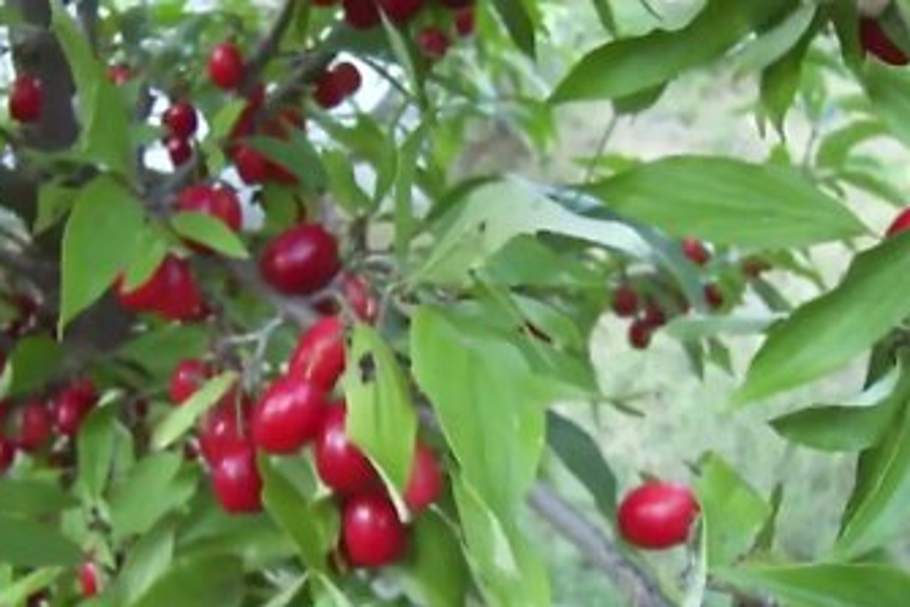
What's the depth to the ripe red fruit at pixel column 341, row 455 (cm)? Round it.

51 cm

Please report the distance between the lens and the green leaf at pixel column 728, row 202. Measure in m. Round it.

0.50 m

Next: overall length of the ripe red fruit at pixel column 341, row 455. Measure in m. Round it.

0.02 m

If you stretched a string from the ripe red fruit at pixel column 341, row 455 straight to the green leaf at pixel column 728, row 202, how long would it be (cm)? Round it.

10 cm

